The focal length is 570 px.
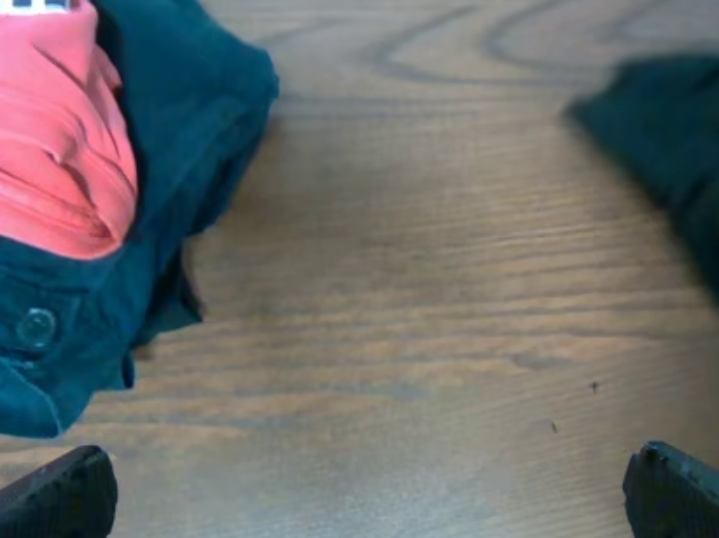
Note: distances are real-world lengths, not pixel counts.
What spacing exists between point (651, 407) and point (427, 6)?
0.335 meters

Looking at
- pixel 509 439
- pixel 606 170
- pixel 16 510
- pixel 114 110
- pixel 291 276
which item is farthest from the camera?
pixel 606 170

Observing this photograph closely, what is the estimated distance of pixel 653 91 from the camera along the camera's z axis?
43.3 centimetres

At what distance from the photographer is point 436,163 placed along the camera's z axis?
0.399 m

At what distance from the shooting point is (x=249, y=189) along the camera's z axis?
0.383 meters

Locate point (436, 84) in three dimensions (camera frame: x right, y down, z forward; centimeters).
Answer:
(5.7, -13.7, 42.1)

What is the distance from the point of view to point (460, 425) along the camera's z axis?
0.341 metres

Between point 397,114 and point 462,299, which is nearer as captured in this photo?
point 462,299

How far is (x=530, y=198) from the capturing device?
39.5cm

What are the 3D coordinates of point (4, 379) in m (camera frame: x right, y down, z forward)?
(-0.159, 0.050, 0.256)

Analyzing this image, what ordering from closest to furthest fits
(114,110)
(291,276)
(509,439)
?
(114,110) → (509,439) → (291,276)

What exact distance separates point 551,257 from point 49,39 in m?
0.308

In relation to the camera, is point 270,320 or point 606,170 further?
point 606,170

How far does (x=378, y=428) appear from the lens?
0.337m

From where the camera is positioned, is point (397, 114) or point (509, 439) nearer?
point (509, 439)

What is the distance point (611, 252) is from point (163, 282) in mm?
291

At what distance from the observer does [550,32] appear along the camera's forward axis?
1.459 feet

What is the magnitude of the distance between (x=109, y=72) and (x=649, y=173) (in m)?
0.358

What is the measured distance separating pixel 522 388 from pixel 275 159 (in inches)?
8.73

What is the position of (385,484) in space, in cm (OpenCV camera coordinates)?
(1.5, 12.5, 32.7)

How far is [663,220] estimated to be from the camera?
39.6 centimetres

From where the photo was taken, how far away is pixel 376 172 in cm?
39.4
